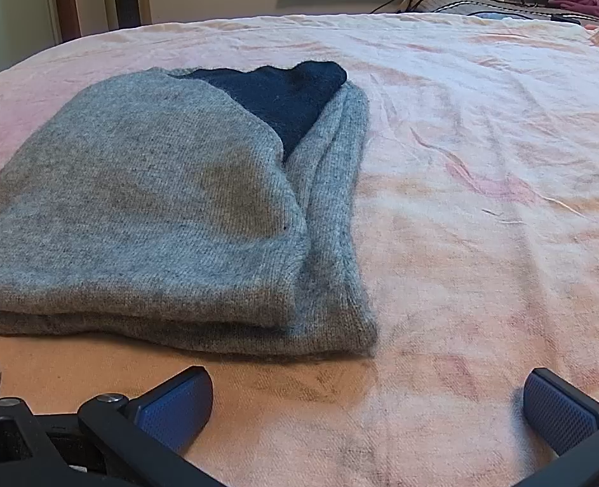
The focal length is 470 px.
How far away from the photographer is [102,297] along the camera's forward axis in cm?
15.4

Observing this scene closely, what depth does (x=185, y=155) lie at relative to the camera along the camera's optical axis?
0.713 feet

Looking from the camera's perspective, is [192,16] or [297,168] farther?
[192,16]

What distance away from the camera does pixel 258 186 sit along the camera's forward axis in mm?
191

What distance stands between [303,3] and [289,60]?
40.65 inches

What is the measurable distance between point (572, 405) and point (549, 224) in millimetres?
127

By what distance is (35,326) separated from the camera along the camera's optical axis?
16.6 centimetres

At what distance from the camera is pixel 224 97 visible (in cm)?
26.2

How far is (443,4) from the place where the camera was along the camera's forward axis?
40.15 inches

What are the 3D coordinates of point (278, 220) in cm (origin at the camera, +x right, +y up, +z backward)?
(-0.8, 0.8, -17.6)

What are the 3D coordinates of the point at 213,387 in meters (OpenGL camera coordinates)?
(-0.027, -0.043, -0.139)

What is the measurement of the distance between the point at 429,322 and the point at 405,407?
0.036 metres

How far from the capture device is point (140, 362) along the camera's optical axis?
6.09 inches

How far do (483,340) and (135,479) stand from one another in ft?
0.395

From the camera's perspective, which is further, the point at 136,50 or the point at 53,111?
the point at 136,50

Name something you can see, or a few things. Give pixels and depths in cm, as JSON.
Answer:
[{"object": "sweater", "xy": [155, 212], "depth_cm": 19.6}]

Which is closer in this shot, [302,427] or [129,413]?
[129,413]

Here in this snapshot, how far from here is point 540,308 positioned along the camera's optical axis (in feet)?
0.508
